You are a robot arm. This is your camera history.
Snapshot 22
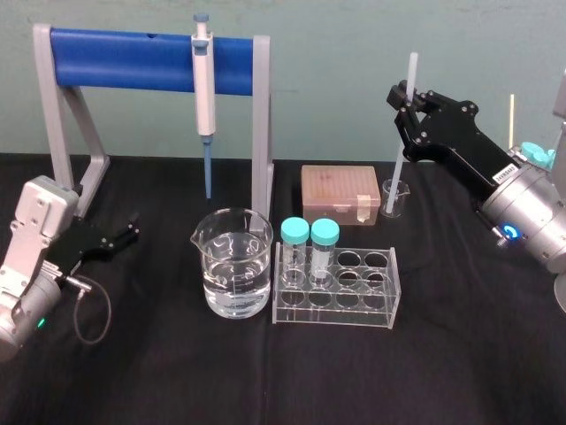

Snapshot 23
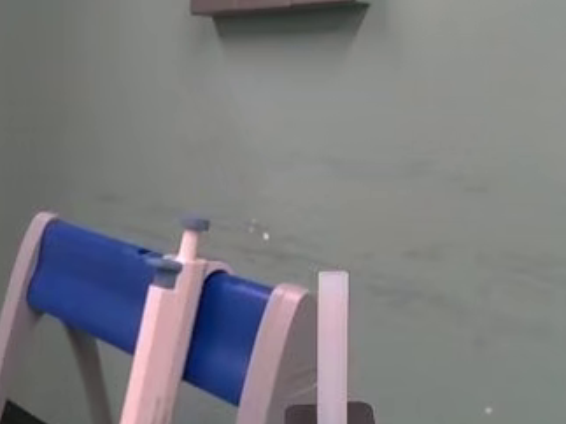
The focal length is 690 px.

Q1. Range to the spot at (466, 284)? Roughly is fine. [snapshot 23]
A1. about 29 inches

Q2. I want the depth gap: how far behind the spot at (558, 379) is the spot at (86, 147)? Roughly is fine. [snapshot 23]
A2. about 18 inches

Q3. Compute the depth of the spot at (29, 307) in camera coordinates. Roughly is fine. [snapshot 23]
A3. about 22 inches

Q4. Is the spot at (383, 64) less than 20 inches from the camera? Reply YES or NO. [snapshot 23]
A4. NO

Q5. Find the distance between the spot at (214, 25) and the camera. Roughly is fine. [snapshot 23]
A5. about 36 inches

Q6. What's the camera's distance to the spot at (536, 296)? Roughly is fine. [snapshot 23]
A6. about 27 inches

